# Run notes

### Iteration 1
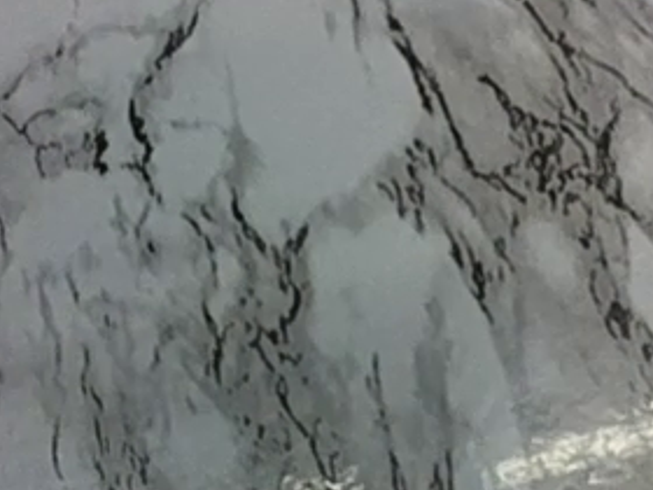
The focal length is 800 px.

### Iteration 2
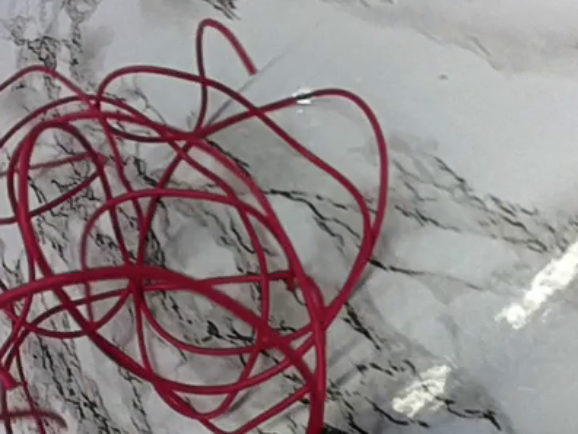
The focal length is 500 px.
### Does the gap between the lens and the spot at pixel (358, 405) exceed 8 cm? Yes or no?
yes

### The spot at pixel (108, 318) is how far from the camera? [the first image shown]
10.9 cm

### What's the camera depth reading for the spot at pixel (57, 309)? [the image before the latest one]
11.0 cm


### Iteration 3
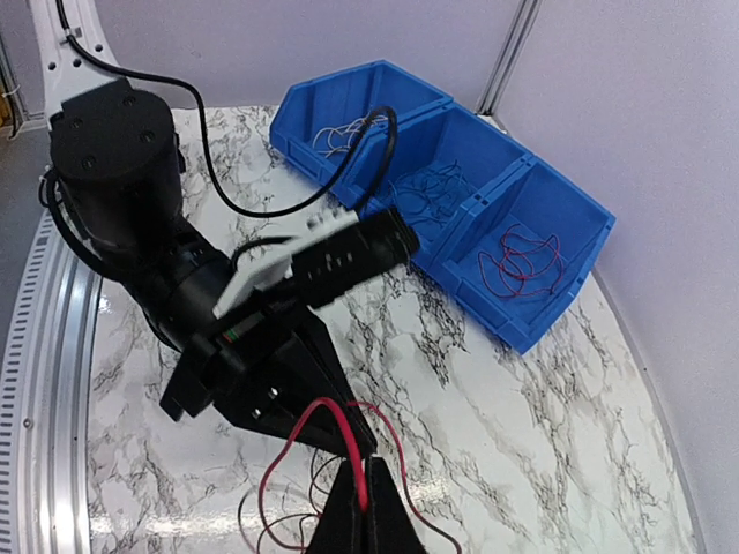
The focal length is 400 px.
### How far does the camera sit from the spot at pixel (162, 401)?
18.0 cm

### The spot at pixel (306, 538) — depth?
30.5 cm

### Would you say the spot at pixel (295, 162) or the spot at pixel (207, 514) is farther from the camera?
the spot at pixel (295, 162)


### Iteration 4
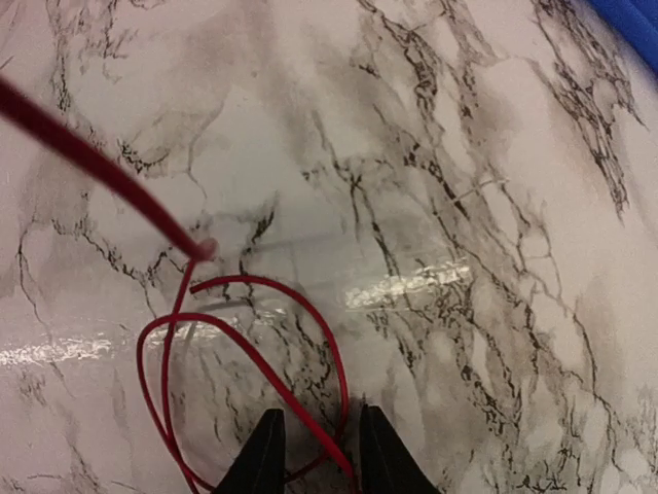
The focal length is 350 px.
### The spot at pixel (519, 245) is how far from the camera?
10.3 cm

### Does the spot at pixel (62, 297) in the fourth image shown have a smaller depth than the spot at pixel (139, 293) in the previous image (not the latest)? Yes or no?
yes

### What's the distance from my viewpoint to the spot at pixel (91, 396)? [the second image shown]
14.5 cm


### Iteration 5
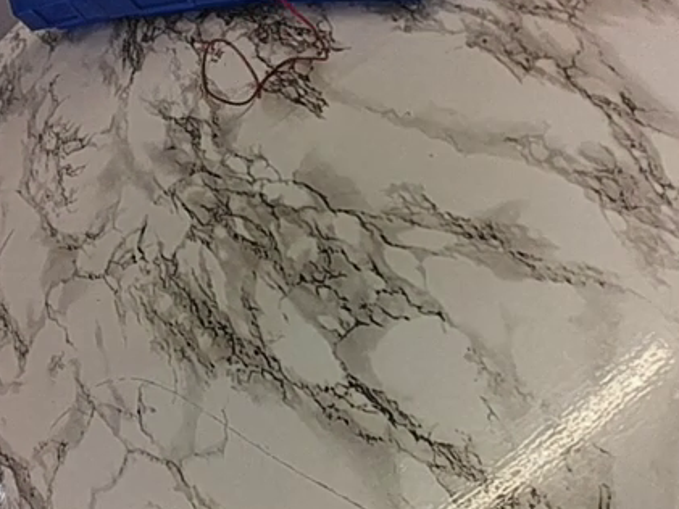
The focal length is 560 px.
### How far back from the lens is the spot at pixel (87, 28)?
52.2 cm

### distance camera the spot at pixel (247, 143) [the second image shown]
14.9 cm

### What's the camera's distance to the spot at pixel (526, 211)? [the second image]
11.4 cm

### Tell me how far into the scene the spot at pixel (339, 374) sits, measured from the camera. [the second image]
12.0 cm

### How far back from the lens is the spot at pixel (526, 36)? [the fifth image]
30.3 cm

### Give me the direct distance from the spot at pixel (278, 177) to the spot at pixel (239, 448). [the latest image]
15.5 cm

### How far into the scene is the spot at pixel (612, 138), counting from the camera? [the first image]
10.7 cm

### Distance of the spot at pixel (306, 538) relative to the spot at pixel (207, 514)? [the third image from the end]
9.3 cm

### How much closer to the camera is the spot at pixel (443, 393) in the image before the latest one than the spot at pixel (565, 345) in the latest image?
12.9 cm

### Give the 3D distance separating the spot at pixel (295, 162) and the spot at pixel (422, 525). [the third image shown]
48.1 cm

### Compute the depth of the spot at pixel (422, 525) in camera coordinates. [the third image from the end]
32.7 cm

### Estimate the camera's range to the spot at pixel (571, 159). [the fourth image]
10.8 cm

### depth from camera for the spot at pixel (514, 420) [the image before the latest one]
9.6 cm

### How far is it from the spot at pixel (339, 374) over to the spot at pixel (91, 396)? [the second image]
8.1 cm

